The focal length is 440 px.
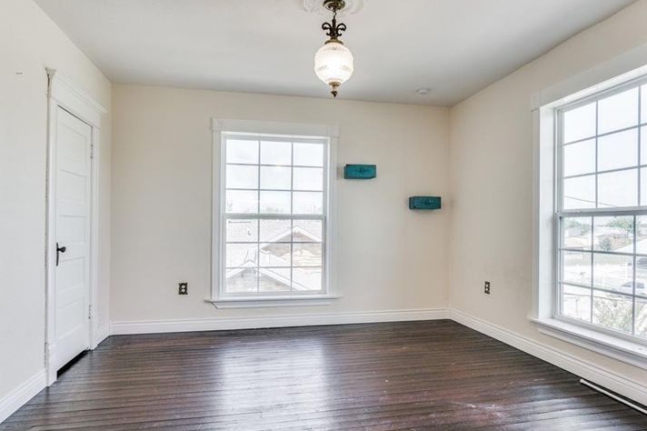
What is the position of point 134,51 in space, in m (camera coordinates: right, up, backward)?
(-1.51, 1.31, -3.68)

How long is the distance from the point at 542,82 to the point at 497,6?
1.02 metres

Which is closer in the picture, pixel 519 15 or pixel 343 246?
pixel 519 15

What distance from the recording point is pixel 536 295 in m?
3.55

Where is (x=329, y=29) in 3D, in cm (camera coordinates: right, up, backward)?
(5, 127, -307)

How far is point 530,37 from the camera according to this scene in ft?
10.6

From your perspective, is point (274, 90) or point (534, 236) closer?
point (534, 236)

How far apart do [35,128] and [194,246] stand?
1.89m

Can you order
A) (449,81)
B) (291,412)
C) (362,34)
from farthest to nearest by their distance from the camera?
(449,81), (362,34), (291,412)

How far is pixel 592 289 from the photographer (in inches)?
122

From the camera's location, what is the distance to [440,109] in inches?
200

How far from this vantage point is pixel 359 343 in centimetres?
403

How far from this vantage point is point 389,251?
4930mm

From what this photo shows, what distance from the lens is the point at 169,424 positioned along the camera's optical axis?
97.9 inches

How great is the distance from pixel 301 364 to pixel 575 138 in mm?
2780

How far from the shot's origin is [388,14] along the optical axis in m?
2.95

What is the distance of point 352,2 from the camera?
2.80 m

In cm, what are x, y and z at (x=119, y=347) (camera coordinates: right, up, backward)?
(-179, -117, -396)

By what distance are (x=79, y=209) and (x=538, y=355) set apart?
13.0ft

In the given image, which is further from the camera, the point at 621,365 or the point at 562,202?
the point at 562,202

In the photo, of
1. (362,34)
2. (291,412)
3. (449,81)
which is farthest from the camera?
(449,81)

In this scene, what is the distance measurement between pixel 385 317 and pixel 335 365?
1.58 metres

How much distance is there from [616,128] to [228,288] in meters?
3.73
